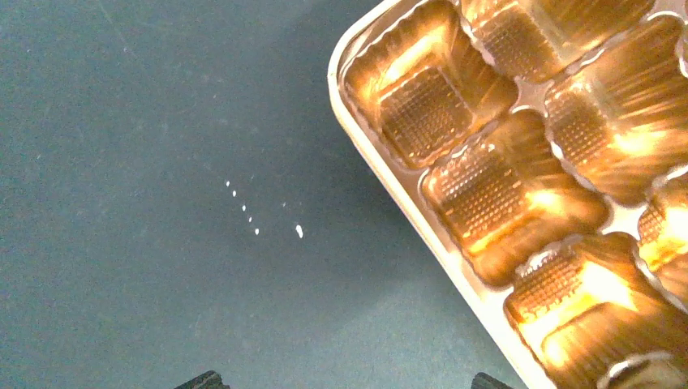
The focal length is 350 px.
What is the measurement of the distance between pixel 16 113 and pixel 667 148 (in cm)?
28.7

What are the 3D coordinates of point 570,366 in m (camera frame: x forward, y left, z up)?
(0.127, -0.082, -0.062)

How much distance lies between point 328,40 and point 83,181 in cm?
14.0

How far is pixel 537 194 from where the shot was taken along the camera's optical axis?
139 millimetres

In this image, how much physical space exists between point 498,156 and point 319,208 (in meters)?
0.080

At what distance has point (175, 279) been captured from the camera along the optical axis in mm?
171

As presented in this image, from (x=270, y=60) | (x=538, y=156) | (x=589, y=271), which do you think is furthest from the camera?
(x=270, y=60)

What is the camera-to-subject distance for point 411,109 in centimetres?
15.1

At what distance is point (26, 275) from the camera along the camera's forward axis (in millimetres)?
181

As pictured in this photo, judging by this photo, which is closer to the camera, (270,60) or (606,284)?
(606,284)

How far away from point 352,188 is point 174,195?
0.284 ft

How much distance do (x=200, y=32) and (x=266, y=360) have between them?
0.524ft

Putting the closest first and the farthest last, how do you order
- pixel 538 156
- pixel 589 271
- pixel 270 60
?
pixel 538 156, pixel 589 271, pixel 270 60

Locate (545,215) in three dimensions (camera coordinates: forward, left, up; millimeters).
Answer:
(133, -75, -7)

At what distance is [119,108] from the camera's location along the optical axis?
0.567 ft

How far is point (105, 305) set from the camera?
176 millimetres

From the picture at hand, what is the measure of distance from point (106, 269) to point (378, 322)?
0.450ft

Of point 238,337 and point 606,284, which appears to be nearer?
point 606,284

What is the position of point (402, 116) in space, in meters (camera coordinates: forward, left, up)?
(0.151, -0.024, 0.035)

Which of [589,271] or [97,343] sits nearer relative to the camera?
[589,271]

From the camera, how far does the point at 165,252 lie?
0.172 metres

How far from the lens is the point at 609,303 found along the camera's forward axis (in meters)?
0.133

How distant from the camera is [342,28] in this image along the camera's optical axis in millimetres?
160
